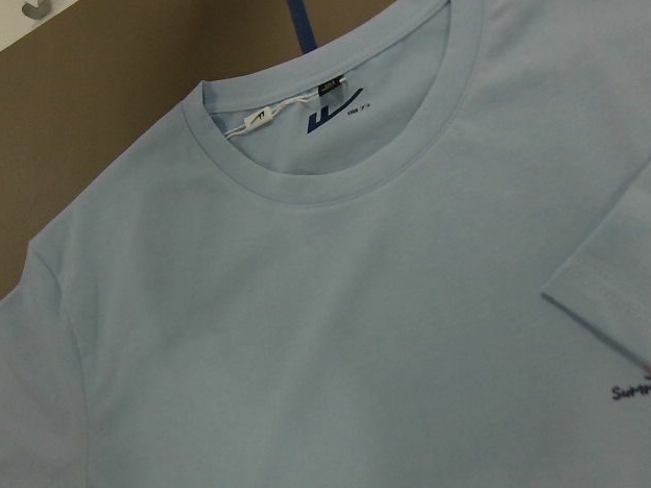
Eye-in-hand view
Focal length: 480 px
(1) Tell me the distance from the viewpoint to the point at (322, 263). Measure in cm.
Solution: It's 27.1 cm away.
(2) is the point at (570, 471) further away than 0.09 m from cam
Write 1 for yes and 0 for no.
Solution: 1
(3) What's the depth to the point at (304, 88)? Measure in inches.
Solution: That's 11.7 in.
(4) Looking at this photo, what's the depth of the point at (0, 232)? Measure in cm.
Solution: It's roughly 38.2 cm from the lens.
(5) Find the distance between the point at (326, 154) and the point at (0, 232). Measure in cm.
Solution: My estimate is 28.1 cm.
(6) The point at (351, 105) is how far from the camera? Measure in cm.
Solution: Approximately 28.3 cm.
